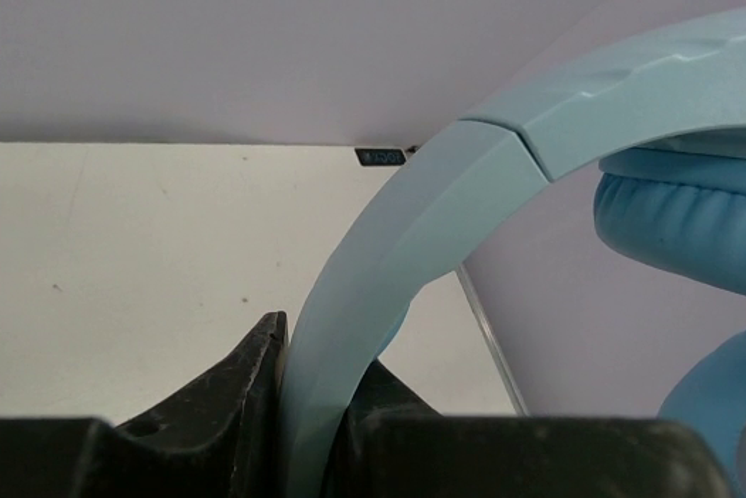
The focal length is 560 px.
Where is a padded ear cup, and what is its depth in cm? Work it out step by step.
Position in the image: (708, 219)
Endpoints: (692, 278), (705, 155)
Span in the image = sqrt((705 - 692)**2 + (278 - 155)**2) = 124 px
Real span ~ 2.2 cm
Depth = focal length * real span / span in the image = 560 * 2.2 / 124 = 9.9 cm
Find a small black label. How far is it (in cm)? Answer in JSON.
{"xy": [368, 155], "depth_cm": 90.1}
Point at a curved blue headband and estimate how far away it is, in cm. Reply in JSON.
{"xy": [718, 70], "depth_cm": 7.5}
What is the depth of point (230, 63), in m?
0.607
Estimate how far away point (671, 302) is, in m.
0.737
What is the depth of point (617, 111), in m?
0.077
